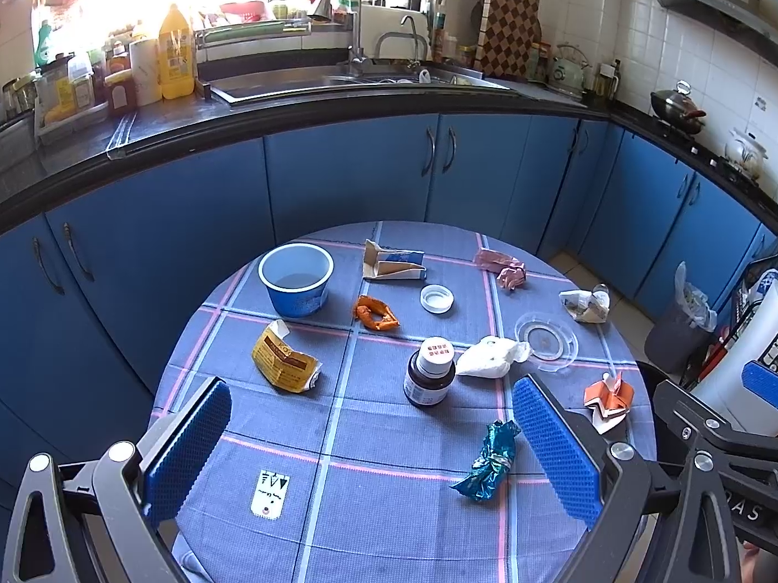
**Between the blue paper cup and the teal foil wrapper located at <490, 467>, which has the larger pixel column number, counting from the image's left edge: the blue paper cup or the teal foil wrapper?**
the teal foil wrapper

**To crop the white cap located at <435, 355> out of the photo while keeping the teal foil wrapper, which edge should you trim from: top or bottom?**
top

**In image pixel coordinates, with x growing rightward, does the blue paper cup have a smaller x value than the teal foil wrapper?**
yes

**To crop this photo so the yellow packet located at <290, 370> is cut out but the white tissue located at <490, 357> stays in, which side should be trimmed: left or right?**
left

**Imagine showing someone this image flipped left-to-right; which object would they see farther left, the yellow packet located at <290, 370> or the white tissue?**
the white tissue

